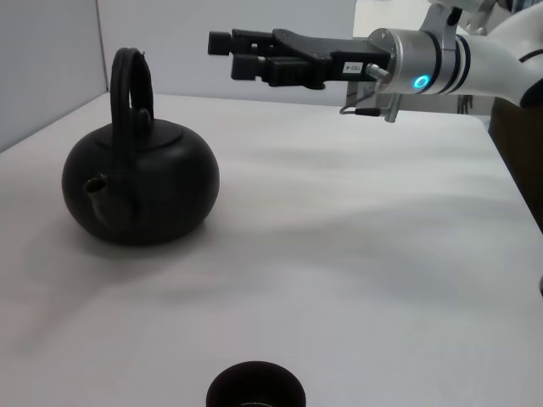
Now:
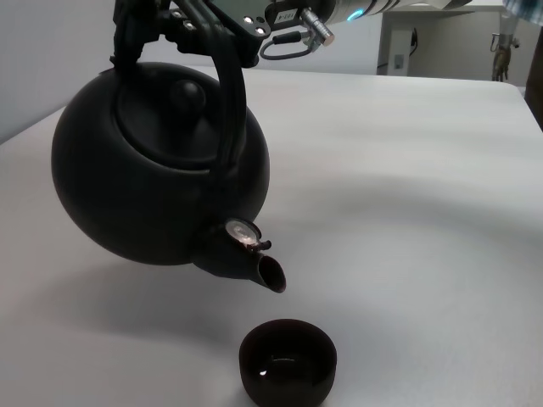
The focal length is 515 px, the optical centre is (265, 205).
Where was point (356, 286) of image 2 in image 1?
[327, 322]
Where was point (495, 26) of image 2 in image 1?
hidden
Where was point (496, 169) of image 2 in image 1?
[462, 201]
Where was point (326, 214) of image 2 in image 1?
[296, 247]
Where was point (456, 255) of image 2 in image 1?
[424, 289]
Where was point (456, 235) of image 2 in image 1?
[423, 268]
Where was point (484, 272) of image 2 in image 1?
[452, 307]
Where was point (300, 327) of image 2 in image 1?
[270, 368]
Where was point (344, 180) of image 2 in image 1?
[314, 212]
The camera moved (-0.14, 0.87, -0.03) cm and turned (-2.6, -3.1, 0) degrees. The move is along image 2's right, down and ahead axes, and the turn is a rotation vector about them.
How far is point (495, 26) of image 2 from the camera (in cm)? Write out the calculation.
In image 1: hidden, so can't triangulate
Depth by eye ≈ 232.7 cm
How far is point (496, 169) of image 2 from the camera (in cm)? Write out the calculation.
In image 1: (462, 201)
Lens distortion: small
Corrected for the turn = (462, 201) rotated by (2.6, 3.1, 0) degrees = (495, 177)
Shift in y = 177 − 169 = 8 px, too small to triangulate
Depth by eye ≈ 51.8 cm
